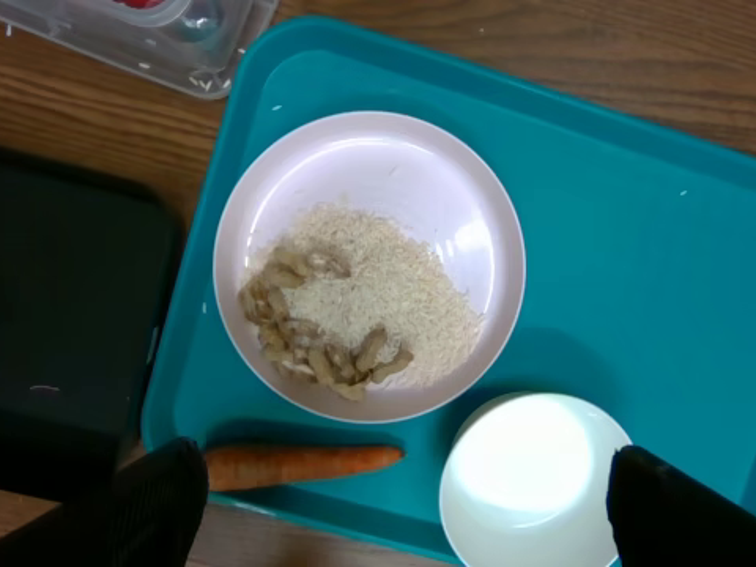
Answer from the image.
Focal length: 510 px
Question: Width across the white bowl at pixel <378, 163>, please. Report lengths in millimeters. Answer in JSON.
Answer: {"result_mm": 186}

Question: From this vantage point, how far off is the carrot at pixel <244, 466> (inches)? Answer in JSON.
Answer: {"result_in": 11.8}

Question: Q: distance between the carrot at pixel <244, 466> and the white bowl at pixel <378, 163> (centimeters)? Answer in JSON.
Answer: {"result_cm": 19.9}

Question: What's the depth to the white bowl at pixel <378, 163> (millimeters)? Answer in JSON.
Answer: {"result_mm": 315}

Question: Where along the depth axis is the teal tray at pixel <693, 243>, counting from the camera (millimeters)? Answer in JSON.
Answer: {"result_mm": 336}

